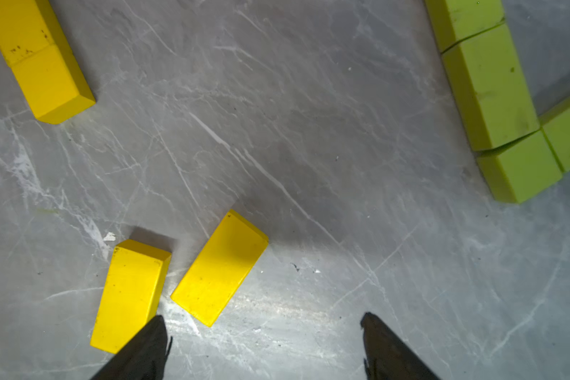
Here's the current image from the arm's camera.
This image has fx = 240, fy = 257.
Question: Relative to where the hand is now, is the yellow corner block at [13, 2] left or right?
Answer: left

Question: How far is it, along the gripper's heading, from the fingertips to the yellow corner block at [13, 2] (cm)? A rough figure will do.
Answer: 10

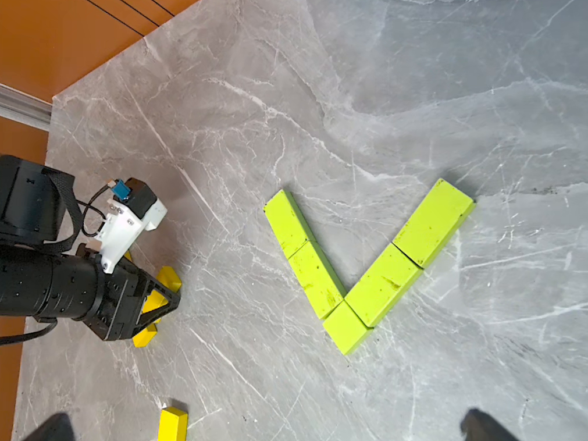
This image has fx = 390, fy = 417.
Question: Relative to where the hand is now, is the yellow corner block at [392, 274] left or right?
Answer: right

Question: How far is it, along the gripper's heading, from the fingertips to the yellow corner block at [392, 274] (cm)? A rough figure will do.
Answer: 20

